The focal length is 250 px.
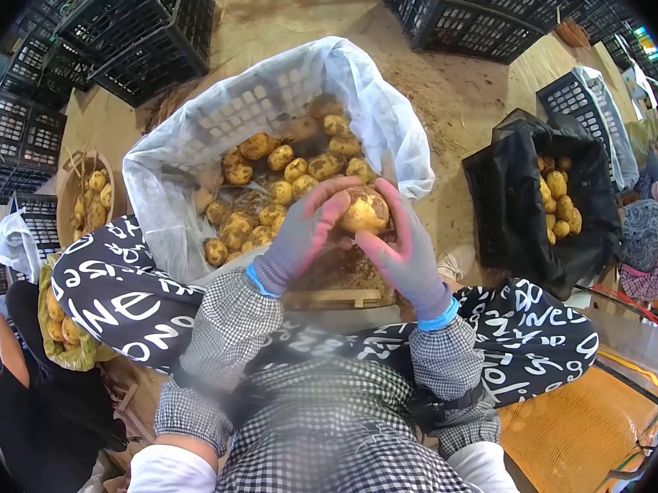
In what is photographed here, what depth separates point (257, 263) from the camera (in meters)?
0.282

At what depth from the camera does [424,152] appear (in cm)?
37.2

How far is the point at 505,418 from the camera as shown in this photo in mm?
501

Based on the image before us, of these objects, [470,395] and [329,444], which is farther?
[470,395]

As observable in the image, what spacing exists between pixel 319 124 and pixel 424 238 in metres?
0.447

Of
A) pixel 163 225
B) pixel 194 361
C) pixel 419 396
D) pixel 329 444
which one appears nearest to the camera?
pixel 329 444

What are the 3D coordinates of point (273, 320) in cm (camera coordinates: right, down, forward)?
(-6.6, 8.9, 28.8)

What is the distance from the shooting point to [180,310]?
28.8cm

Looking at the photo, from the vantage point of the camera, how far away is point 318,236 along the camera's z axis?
0.280 meters

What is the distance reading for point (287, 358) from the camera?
1.145ft

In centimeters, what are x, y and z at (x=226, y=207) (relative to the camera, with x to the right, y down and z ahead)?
(-26.2, -10.0, 60.7)

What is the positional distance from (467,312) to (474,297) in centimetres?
3.4

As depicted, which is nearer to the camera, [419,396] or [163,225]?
[419,396]

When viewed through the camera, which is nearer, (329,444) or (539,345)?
(329,444)

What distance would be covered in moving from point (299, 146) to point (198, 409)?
61.0 cm

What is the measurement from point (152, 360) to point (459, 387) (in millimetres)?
414

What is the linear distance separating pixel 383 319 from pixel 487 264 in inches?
16.81

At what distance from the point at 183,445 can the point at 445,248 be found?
734 mm

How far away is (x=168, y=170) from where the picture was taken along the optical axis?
49.3 cm

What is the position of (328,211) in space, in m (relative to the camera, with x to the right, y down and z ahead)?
(-0.001, -0.039, 0.281)

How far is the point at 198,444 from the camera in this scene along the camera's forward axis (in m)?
0.175

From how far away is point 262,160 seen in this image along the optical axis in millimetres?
669

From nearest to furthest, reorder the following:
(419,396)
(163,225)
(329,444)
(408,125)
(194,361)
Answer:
1. (329,444)
2. (194,361)
3. (419,396)
4. (408,125)
5. (163,225)
